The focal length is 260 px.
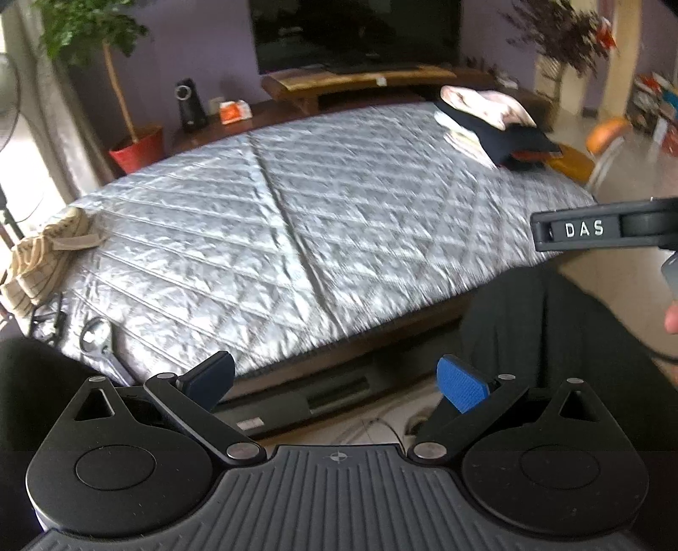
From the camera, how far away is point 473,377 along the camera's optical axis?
9.6cm

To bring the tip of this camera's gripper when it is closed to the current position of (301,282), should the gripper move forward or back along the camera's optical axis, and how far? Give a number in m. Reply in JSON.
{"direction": "forward", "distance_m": 0.179}

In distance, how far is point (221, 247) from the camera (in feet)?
1.14

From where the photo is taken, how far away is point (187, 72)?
78.5cm

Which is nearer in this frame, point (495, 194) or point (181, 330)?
point (181, 330)

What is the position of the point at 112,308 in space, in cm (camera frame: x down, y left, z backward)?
(3.4, 28.1, -29.0)

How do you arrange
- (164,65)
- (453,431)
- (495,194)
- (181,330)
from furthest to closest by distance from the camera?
(164,65) → (495,194) → (181,330) → (453,431)

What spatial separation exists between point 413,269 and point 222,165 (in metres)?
0.40

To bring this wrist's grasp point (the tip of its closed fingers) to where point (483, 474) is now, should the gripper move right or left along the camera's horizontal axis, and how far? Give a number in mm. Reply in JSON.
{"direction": "right", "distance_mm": 30}

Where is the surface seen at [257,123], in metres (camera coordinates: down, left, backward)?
(-0.515, 0.258, -0.833)

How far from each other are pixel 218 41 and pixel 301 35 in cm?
32.3

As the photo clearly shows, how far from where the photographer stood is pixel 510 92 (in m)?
1.02

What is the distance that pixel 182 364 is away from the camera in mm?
245

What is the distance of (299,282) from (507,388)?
0.825 feet

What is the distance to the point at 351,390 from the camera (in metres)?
0.35

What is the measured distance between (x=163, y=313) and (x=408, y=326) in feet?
0.86

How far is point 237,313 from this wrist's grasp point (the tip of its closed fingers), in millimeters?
184

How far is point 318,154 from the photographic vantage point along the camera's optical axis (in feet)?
1.59

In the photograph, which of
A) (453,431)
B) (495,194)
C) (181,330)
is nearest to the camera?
(453,431)

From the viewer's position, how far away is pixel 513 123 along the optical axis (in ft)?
1.20

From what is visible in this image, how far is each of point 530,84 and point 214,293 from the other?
183.5 cm

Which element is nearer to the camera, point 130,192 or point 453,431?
point 453,431

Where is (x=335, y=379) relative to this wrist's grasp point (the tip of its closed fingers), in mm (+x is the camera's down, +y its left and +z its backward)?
(73, 0, -180)

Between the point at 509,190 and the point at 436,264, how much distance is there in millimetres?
206

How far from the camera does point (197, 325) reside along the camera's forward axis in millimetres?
275

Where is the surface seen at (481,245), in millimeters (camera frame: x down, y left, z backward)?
(-44, -175, -322)

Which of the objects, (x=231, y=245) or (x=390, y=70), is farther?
(x=390, y=70)
